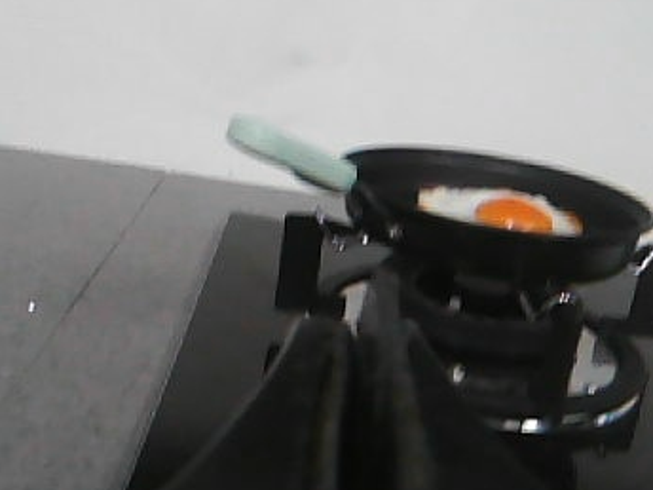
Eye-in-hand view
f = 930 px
### What's the spatial distance between the point at [650, 346] and the pan handle @ [291, 154]? No need to be exact. Don't use digits.
twenty-eight centimetres

### Need depth of the fried egg @ [498, 209] from the camera. No need to be exact. Don't use digits.
forty-eight centimetres

### Please give distance of the point at [416, 114] from the fried egg @ [498, 209]. No need to be exact. Don't use digits.
twenty-eight centimetres

### Find the real distance, not the image one, between the point at [4, 280] and the point at [593, 145]. No need to be exact. Don't use digits.
forty-six centimetres

### Along the viewing direction, how far away is the pan handle @ [291, 154]? No need to be exact. Don't use digits.
thirty-nine centimetres

